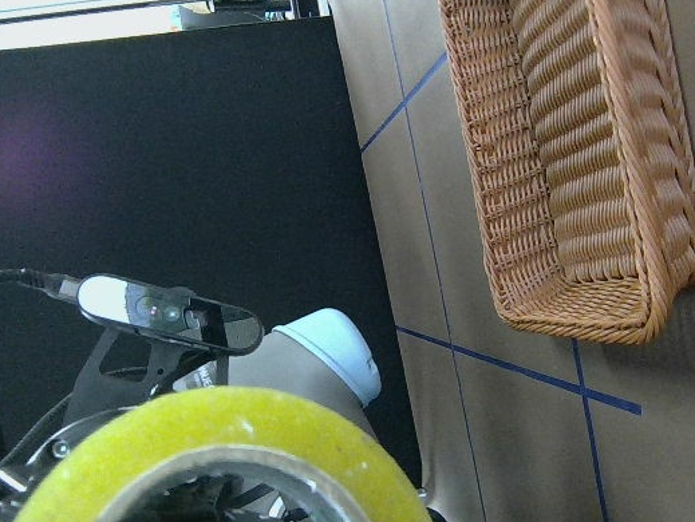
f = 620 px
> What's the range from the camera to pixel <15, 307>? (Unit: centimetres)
Approx. 129.0 centimetres
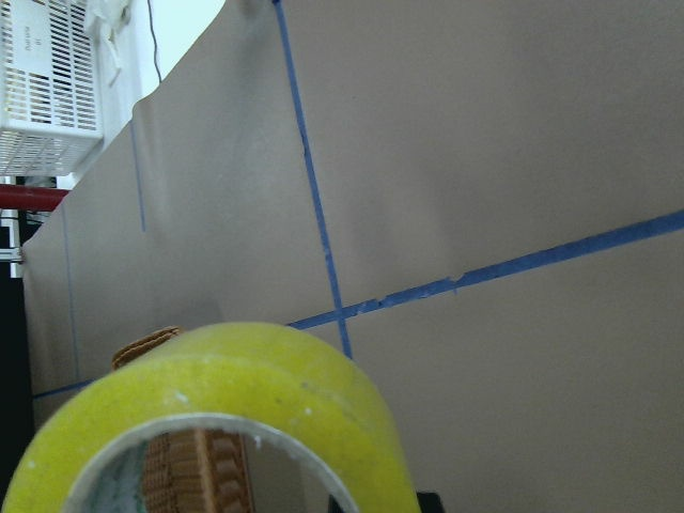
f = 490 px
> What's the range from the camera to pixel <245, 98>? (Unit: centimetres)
Approx. 57.5 centimetres
